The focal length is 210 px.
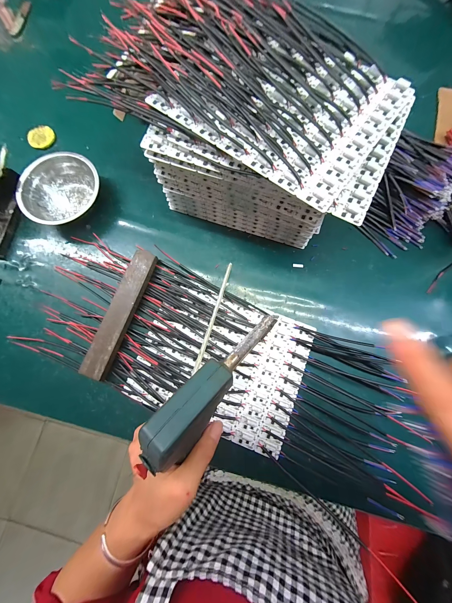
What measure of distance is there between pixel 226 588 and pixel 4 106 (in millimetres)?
787

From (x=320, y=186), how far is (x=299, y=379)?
0.845 feet

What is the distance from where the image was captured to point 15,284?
34.2 centimetres

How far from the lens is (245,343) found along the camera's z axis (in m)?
0.214

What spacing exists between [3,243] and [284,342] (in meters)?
0.490

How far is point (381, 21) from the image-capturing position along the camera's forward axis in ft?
1.765

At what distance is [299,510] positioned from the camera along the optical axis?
30.9cm

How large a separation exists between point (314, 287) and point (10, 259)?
0.509 metres

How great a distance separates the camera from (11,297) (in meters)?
0.340

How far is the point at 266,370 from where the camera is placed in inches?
12.72

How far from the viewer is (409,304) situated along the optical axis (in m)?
0.338

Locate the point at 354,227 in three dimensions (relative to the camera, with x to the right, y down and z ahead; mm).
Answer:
(224, -130, 371)

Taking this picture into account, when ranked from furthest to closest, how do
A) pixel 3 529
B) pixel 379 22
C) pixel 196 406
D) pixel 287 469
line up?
pixel 3 529 → pixel 379 22 → pixel 287 469 → pixel 196 406

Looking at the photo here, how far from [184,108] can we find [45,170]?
0.284m

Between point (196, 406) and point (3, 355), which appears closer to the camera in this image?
point (196, 406)

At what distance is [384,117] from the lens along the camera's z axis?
23.6cm

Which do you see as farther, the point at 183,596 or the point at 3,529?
the point at 3,529

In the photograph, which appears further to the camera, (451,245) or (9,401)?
(451,245)

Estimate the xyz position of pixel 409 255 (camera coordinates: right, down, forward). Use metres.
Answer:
(0.308, -0.077, 0.355)

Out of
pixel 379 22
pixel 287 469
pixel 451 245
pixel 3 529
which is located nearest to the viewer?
pixel 287 469

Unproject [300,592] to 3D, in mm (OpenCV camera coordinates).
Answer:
(61, 240, 175)

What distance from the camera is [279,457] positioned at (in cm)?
29.7

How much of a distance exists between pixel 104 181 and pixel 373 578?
99.3cm
